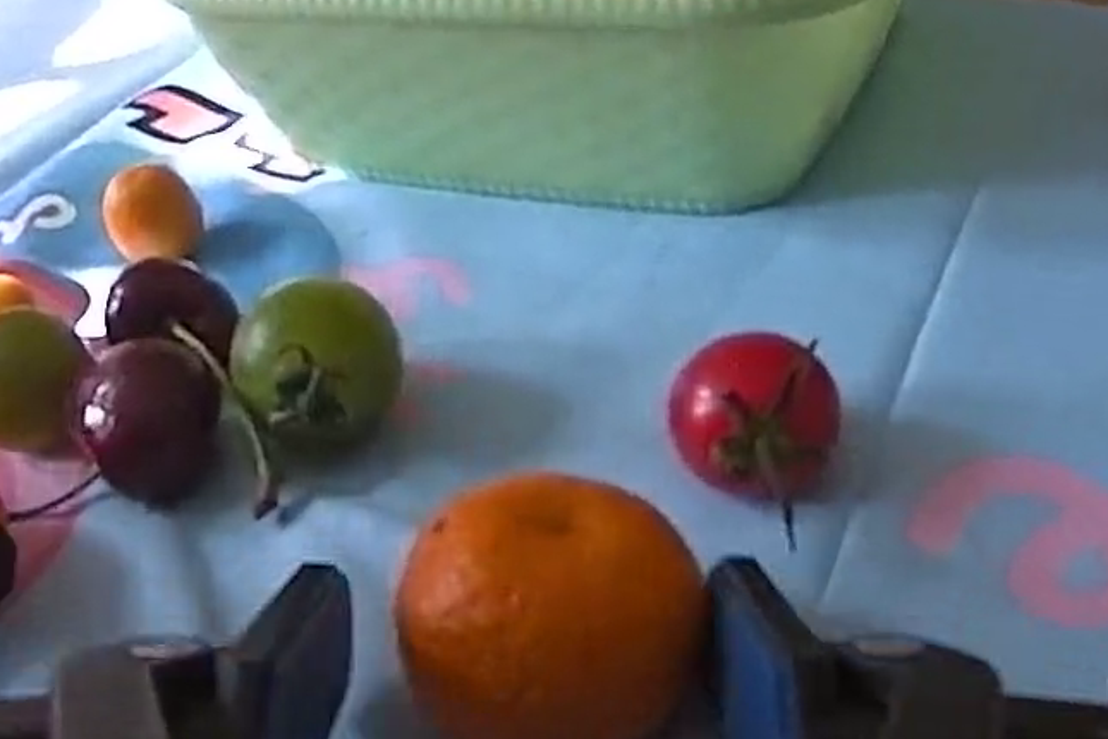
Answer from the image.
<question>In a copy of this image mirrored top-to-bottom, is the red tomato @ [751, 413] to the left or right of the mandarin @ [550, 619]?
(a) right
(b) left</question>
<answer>a</answer>
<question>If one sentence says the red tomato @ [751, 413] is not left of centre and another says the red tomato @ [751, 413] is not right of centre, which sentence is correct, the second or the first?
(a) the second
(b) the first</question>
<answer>b</answer>
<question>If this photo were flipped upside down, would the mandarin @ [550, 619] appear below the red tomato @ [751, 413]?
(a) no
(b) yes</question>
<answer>a</answer>
